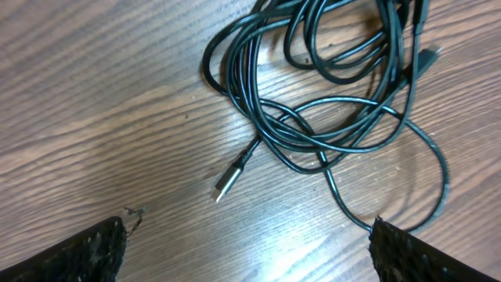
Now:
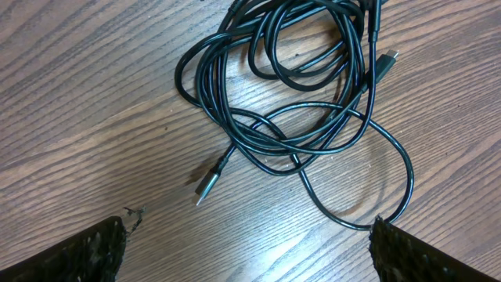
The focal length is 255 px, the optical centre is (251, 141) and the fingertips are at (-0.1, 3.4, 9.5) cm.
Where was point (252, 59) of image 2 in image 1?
[288, 46]
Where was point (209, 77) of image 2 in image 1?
[239, 63]
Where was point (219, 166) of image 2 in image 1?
[242, 160]
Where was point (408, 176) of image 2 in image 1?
[441, 180]
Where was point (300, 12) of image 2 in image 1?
out of view
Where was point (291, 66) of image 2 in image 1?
[325, 57]
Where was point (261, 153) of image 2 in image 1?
[287, 148]
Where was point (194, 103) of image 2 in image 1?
[220, 91]
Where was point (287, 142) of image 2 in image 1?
[317, 137]
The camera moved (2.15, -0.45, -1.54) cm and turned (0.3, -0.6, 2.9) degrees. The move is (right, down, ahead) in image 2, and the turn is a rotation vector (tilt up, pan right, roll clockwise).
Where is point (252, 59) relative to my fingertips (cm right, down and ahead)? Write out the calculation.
In image 1: (288, 46)
Lens distortion: small
With the camera's turn undone = (288, 46) rotated by (-0.3, 0.6, -2.9) degrees = (286, 46)
Disparity in x = 286 - 252 = 34 px
Pixels from centre = 286 - 251 = 35 px
Depth = (focal length * move right - pixels from centre * move ahead) / disparity = (255 * 2.15 - 35 * (-1.54)) / 34 = (548.25 - (-53.9)) / 34 = 602.15 / 34 = 17.7 cm
Right of the camera = (x - centre x) * depth / focal length = (252 - 251) * 17.7 / 255 = 0.1 cm
Down from the camera = (y - centre y) * depth / focal length = (59 - 141) * 17.7 / 255 = -5.7 cm
Offset = (right, down, depth) - fingertips = (0.1, -5.7, 17.7) - (-0.1, 3.4, 9.5) = (0.2, -9.1, 8.2) cm
Between the fingers? no
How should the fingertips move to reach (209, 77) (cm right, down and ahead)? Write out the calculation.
In image 1: (239, 63)
Lens distortion: small
With the camera's turn undone = (239, 63) rotated by (-0.3, 0.6, -2.9) degrees = (238, 65)
Disparity in x = 238 - 209 = 29 px
Pixels from centre = 238 - 251 = -13 px
Depth = (focal length * move right - pixels from centre * move ahead) / disparity = (255 * 2.15 - (-13) * (-1.54)) / 29 = (548.25 - 20.02) / 29 = 528.23 / 29 = 18.2 cm
Right of the camera = (x - centre x) * depth / focal length = (209 - 251) * 18.2 / 255 = -3.0 cm
Down from the camera = (y - centre y) * depth / focal length = (77 - 141) * 18.2 / 255 = -4.6 cm
Offset = (right, down, depth) - fingertips = (-3.0, -4.6, 18.2) - (-0.1, 3.4, 9.5) = (-2.9, -8.0, 8.7) cm
Between the fingers? no
